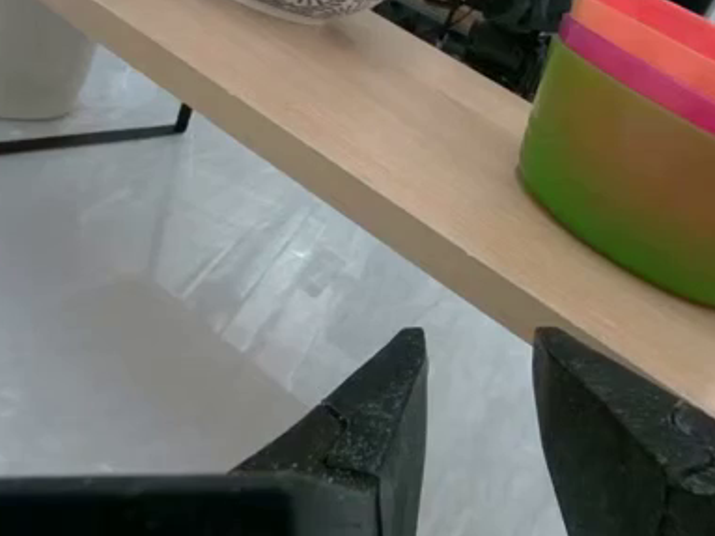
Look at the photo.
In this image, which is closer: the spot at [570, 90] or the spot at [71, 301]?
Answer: Of the two, the spot at [570, 90] and the spot at [71, 301], the one nearest the camera is the spot at [570, 90].
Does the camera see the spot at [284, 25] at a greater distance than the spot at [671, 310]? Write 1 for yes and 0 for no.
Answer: 1
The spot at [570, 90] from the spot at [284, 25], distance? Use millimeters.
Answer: The estimated distance from the spot at [284, 25] to the spot at [570, 90] is 131 mm.
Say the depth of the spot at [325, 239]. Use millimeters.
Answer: The spot at [325, 239] appears at a camera distance of 433 mm.
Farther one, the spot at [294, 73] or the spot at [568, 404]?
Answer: Between the spot at [294, 73] and the spot at [568, 404], the more distant from the lens is the spot at [294, 73].
